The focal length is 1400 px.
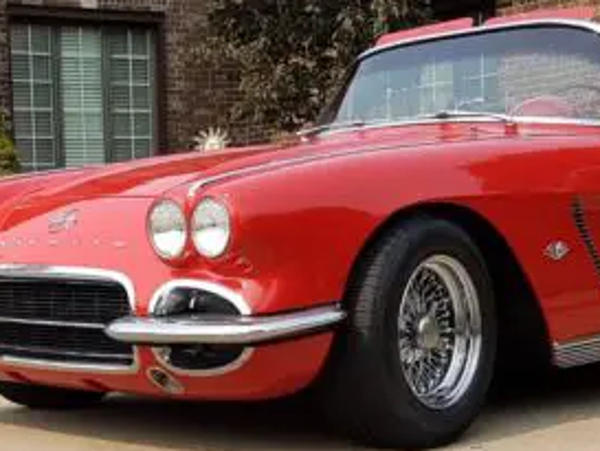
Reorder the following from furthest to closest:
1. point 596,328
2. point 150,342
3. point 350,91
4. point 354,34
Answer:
point 354,34
point 350,91
point 596,328
point 150,342

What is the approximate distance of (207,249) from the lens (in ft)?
13.1

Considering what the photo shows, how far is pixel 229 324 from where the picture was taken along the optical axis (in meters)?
3.93

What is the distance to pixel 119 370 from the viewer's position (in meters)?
4.22

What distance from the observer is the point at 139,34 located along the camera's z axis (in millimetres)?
14630

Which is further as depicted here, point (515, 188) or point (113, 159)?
point (113, 159)

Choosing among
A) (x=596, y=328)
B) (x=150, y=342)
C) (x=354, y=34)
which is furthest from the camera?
(x=354, y=34)

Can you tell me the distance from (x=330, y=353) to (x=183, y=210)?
605 mm

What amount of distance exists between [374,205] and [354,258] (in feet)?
0.55

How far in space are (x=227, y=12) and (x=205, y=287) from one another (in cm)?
960

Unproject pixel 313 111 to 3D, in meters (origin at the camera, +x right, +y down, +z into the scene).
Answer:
(0.12, -1.07, 13.12)

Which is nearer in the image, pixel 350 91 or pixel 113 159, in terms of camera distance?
pixel 350 91

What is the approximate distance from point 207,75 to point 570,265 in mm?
10536

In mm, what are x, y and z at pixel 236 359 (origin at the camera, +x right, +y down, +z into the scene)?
(-179, 381, 4025)

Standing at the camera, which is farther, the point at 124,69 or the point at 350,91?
the point at 124,69

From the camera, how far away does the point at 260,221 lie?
398 cm

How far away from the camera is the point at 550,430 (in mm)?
4607

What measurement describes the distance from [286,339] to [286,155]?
80 cm

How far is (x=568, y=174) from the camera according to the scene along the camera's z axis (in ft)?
15.4

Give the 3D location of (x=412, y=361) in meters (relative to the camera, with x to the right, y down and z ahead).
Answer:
(0.35, 0.42, 4.33)

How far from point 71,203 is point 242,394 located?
0.95 m

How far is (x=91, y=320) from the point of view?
431cm

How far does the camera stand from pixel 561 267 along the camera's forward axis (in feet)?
15.1
